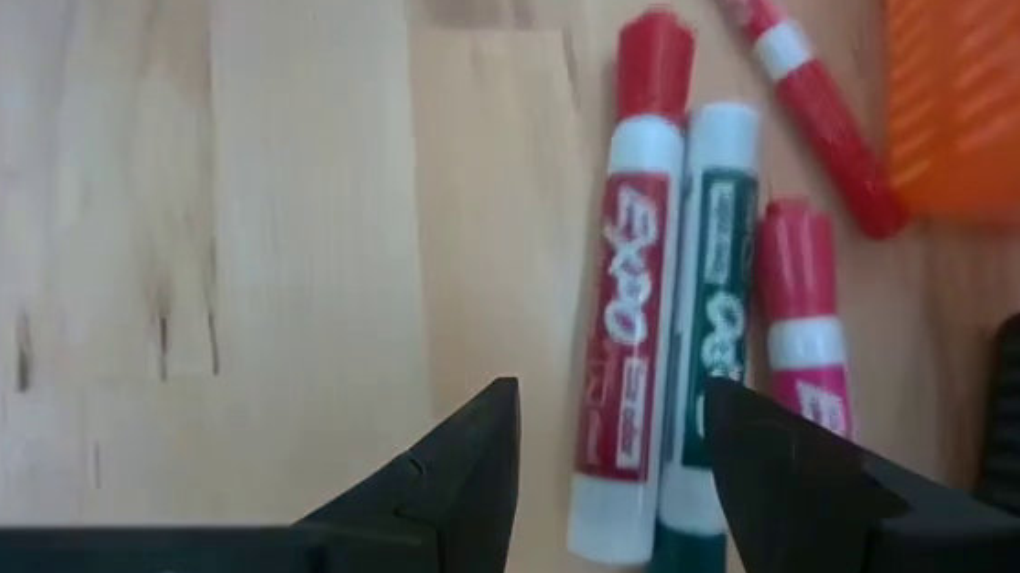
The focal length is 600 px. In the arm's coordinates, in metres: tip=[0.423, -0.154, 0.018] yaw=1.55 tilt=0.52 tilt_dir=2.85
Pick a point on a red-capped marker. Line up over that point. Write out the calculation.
Red-capped marker: at (623, 394)
Going straight down, the gripper lands at: (596, 392)
Gap right in the image ≈ 0.005 m
Gap up in the image ≈ -0.001 m
Image right, in the arm's axes = (cos(yaw), sin(yaw)) = (cos(1.55), sin(1.55)) = (0.021, 1.000)
Image up, in the arm's axes = (-sin(yaw), cos(yaw)) = (-1.000, 0.021)
Move = gap right × image right + gap up × image up = 0.005 × (0.021, 1.000) + (-0.001) × (-1.000, 0.021) = (0.001, 0.005) m
New position = tip + move = (0.423, -0.154) + (0.001, 0.005) = (0.424, -0.149) m
Length of the move = √(0.001² + 0.005²) = 0.005 m
Lined up to begin with (within 0.02 m)? 0.005 < 0.02, so yes
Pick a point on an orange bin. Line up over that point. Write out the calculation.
Orange bin: at (1011, 32)
Going straight down, the gripper lands at: (596, 392)
Gap right in the image ≈ 0.070 m
Gap up in the image ≈ 0.065 m
Image right, in the arm's axes = (cos(yaw), sin(yaw)) = (cos(1.55), sin(1.55)) = (0.021, 1.000)
Image up, in the arm's axes = (-sin(yaw), cos(yaw)) = (-1.000, 0.021)
Move = gap right × image right + gap up × image up = 0.070 × (0.021, 1.000) + 0.065 × (-1.000, 0.021) = (-0.064, 0.071) m
New position = tip + move = (0.423, -0.154) + (-0.064, 0.071) = (0.359, -0.083) m
Length of the move = √((-0.064)² + 0.071²) = 0.096 m
Lined up to begin with (within 0.02 m)? 0.096 ≥ 0.02, so no
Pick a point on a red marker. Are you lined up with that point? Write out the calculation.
Red marker: at (806, 90)
Going straight down, the gripper lands at: (596, 392)
Gap right in the image ≈ 0.054 m
Gap up in the image ≈ 0.072 m
Image right, in the arm's axes = (cos(yaw), sin(yaw)) = (cos(1.55), sin(1.55)) = (0.021, 1.000)
Image up, in the arm's axes = (-sin(yaw), cos(yaw)) = (-1.000, 0.021)
Move = gap right × image right + gap up × image up = 0.054 × (0.021, 1.000) + 0.072 × (-1.000, 0.021) = (-0.071, 0.056) m
New position = tip + move = (0.423, -0.154) + (-0.071, 0.056) = (0.352, -0.098) m
Length of the move = √((-0.071)² + 0.056²) = 0.090 m
Lined up (within 0.02 m)? 0.090 ≥ 0.02, so no
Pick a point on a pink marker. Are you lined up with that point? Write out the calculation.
Pink marker: at (806, 343)
Going straight down, the gripper lands at: (596, 392)
Gap right in the image ≈ 0.047 m
Gap up in the image ≈ 0.010 m
Image right, in the arm's axes = (cos(yaw), sin(yaw)) = (cos(1.55), sin(1.55)) = (0.021, 1.000)
Image up, in the arm's axes = (-sin(yaw), cos(yaw)) = (-1.000, 0.021)
Move = gap right × image right + gap up × image up = 0.047 × (0.021, 1.000) + 0.010 × (-1.000, 0.021) = (-0.009, 0.047) m
New position = tip + move = (0.423, -0.154) + (-0.009, 0.047) = (0.414, -0.107) m
Length of the move = √((-0.009)² + 0.047²) = 0.048 m
Lined up (within 0.02 m)? 0.048 ≥ 0.02, so no
